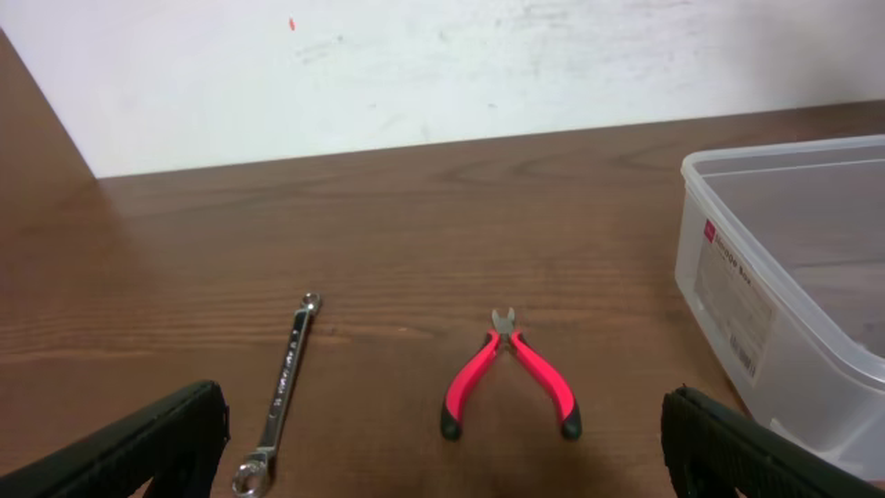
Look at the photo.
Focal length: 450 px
The three-part move needed to put the fingertips on the silver wrench at x=253, y=477 is 4.2 inches left, 6.0 inches down and 3.8 inches forward.
Only counting the approach direction, the red pliers at x=502, y=336 is forward of the fingertip plane by 7.1 inches.
The approach depth from the fingertips to the container at x=781, y=237 is about 9.3 inches.
The off-center distance of the red pliers at x=502, y=336 from the gripper centerline is 1.5 inches right.
For the fingers to line up with the container at x=781, y=237, the hand should shift 10.0 inches right.
